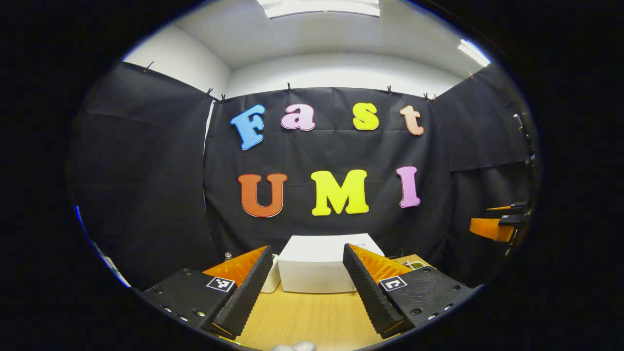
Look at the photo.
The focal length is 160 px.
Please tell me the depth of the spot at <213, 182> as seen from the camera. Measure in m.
around 0.865 metres

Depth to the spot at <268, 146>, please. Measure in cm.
around 92.0 centimetres

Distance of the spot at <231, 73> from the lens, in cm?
around 123.1 centimetres

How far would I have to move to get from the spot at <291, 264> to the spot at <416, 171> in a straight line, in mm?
around 924 millimetres

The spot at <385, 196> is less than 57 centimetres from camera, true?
no

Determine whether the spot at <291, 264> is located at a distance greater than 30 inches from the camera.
no

